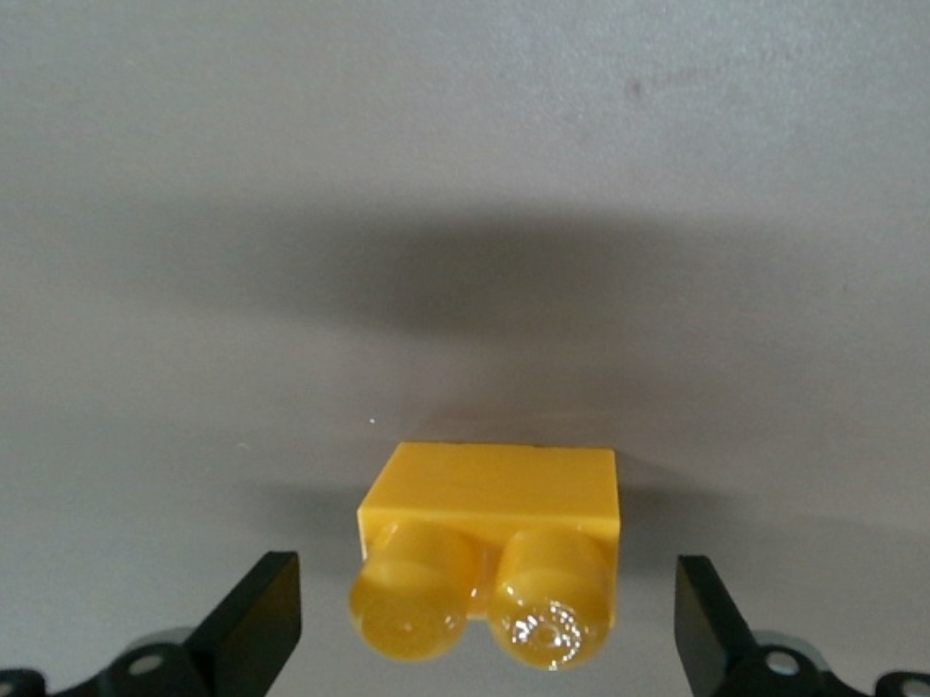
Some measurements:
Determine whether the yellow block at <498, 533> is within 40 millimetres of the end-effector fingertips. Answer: Yep
